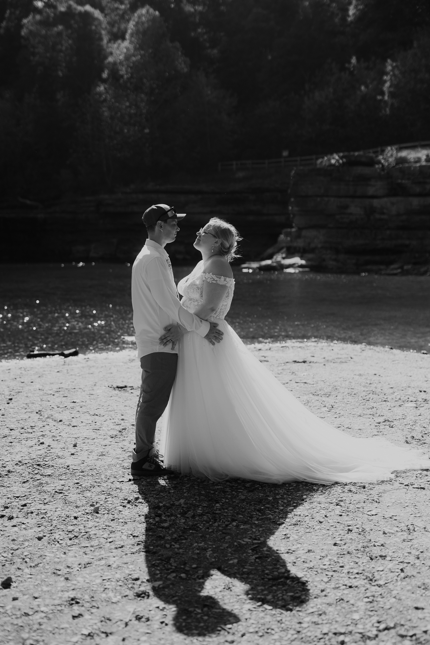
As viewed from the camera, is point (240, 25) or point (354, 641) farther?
point (240, 25)

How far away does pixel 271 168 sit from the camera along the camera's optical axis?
61.4 metres

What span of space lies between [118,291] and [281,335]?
46.4 ft

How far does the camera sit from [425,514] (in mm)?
5297

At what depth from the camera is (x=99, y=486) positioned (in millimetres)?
6067

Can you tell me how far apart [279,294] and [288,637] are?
1082 inches

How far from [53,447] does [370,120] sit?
6140cm

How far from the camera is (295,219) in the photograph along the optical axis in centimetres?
4595

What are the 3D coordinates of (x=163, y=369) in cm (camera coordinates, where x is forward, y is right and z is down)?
(611, -51, 47)

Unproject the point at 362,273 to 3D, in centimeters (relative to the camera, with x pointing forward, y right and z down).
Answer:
(4220, 1012, -336)

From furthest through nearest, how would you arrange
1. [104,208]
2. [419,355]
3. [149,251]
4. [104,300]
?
[104,208], [104,300], [419,355], [149,251]

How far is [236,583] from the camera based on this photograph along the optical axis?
14.0ft

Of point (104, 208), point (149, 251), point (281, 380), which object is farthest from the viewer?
point (104, 208)

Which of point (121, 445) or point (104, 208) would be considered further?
point (104, 208)

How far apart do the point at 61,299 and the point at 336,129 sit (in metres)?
43.4

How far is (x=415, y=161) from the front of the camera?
145 ft

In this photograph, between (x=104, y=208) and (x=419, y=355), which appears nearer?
(x=419, y=355)

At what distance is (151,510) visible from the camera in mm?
5492

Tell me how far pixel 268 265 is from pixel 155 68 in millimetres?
31064

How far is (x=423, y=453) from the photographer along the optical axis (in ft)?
22.2

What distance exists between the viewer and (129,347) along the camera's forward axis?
18.4m

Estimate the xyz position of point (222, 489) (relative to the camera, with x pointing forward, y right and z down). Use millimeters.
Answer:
(5963, 77, 1619)

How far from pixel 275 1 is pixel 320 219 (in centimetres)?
4235
